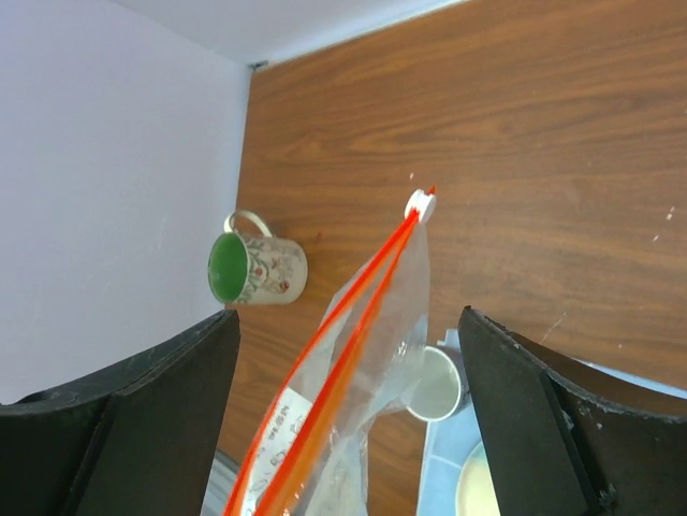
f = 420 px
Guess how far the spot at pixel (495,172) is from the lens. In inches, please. 17.9in
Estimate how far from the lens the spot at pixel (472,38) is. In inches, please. 19.0in
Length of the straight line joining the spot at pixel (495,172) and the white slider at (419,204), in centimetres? 27.5cm
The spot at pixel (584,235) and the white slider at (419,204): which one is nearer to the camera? the white slider at (419,204)
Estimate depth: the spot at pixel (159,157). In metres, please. 0.711m
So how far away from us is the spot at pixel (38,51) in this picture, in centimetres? 57.6cm
